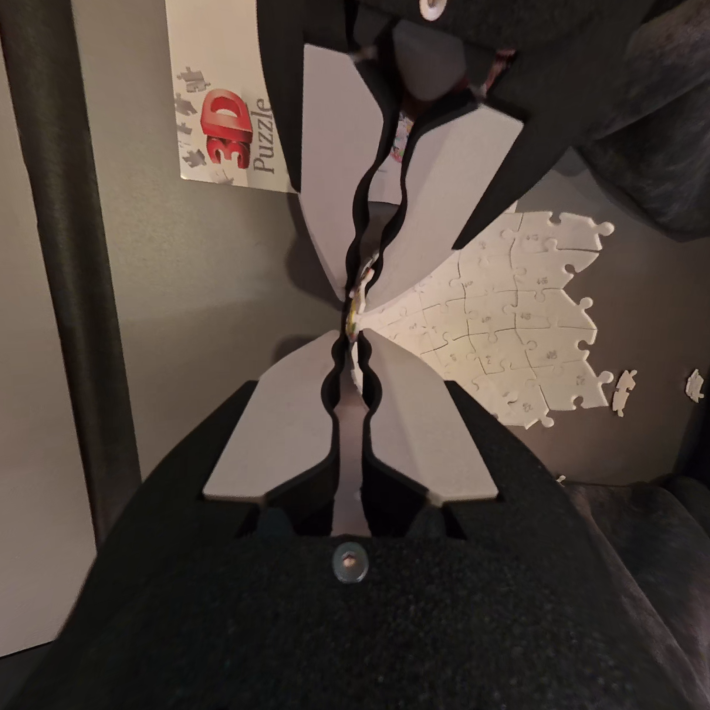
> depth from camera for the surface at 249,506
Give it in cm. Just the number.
6
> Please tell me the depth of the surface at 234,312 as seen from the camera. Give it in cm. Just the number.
16
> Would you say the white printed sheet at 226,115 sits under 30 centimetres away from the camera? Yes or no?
yes
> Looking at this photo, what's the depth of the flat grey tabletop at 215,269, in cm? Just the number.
15
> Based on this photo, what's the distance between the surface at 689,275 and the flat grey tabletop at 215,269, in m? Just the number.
0.44
